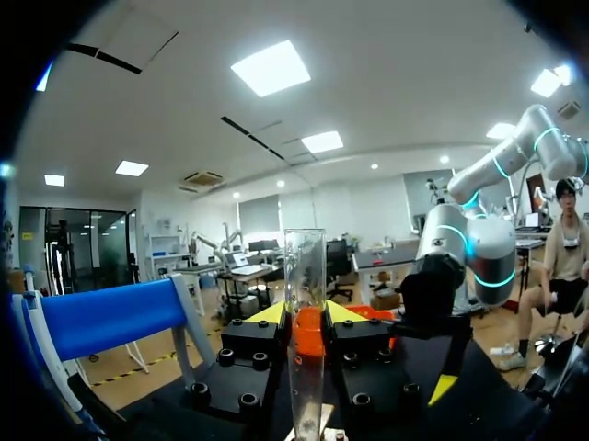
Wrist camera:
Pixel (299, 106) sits 2.03 m from the camera.
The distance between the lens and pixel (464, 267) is 0.23 m.
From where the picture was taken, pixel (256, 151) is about 3.09 m away.
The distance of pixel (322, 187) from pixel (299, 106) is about 3.41 m.
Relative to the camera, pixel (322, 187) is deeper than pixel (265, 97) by 3.59 m.
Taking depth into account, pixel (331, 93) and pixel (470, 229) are 2.19 m apart.
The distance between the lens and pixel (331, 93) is 1.81 m.
